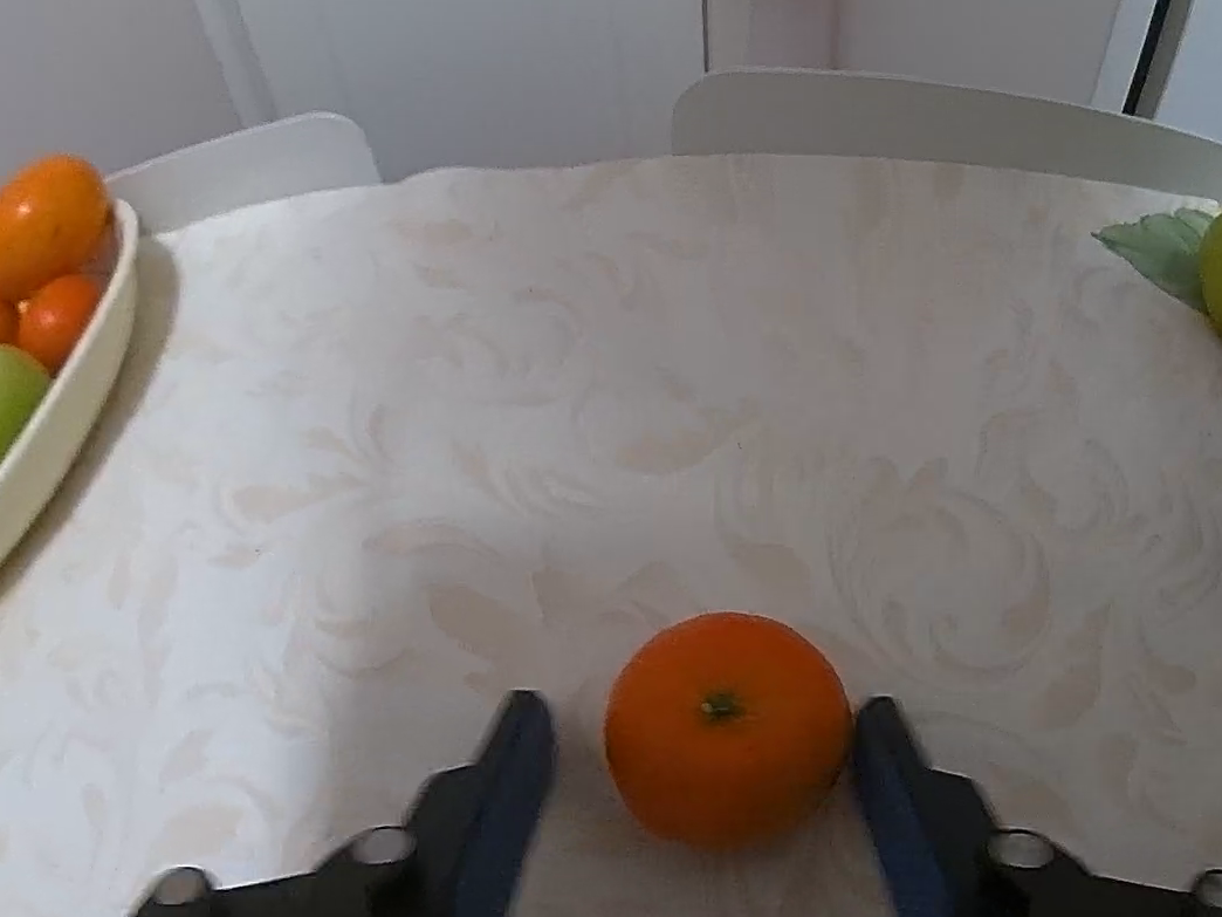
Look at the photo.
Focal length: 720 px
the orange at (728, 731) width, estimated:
37mm.
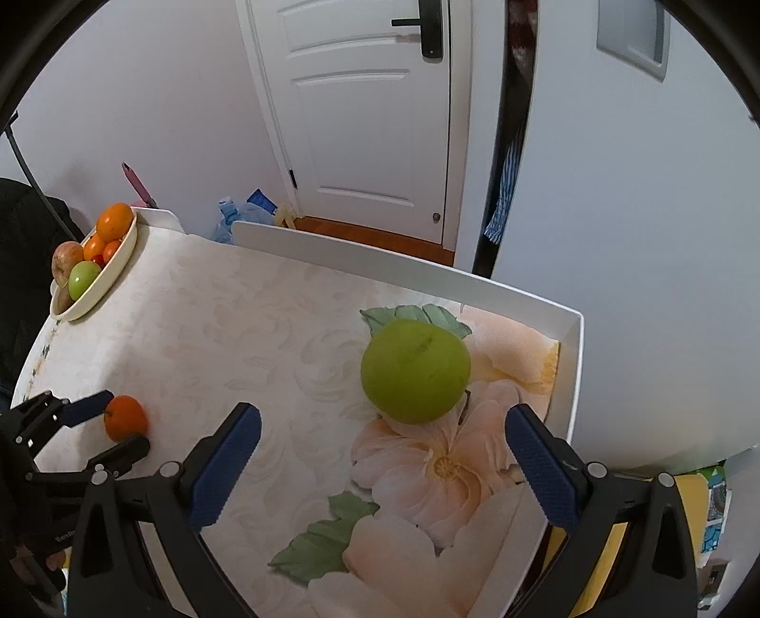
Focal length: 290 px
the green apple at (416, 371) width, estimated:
49mm.
